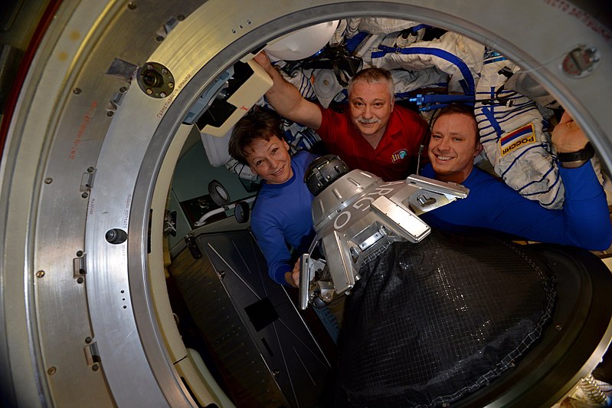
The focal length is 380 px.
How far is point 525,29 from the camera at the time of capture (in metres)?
0.81

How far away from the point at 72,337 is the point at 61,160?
44 centimetres

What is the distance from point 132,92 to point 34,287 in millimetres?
534

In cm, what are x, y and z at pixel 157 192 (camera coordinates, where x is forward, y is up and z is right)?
(120, 4, -46)

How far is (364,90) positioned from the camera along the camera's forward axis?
1.82 metres

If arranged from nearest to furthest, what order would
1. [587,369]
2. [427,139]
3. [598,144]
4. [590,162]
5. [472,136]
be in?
[598,144] → [587,369] → [590,162] → [472,136] → [427,139]

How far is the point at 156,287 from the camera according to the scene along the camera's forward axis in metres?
1.19

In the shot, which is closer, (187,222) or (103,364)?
(103,364)

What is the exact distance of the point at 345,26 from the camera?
1780mm

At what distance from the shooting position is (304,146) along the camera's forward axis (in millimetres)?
2293

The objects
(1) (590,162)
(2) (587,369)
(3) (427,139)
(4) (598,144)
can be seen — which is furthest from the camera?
(3) (427,139)

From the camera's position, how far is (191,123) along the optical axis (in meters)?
1.20

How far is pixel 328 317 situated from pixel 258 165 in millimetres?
983

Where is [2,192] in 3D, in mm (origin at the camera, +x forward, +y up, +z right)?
(867, 25, -685)

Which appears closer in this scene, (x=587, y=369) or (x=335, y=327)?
(x=587, y=369)

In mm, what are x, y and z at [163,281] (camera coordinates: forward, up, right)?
(1229, -247, -456)

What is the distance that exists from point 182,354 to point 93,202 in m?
0.55

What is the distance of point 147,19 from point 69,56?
0.20 metres

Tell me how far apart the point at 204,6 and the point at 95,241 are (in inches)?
26.6

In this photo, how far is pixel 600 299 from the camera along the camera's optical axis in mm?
1119

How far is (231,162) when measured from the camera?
224 cm

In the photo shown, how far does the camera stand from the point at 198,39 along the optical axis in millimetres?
1013

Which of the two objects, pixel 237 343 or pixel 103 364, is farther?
pixel 237 343
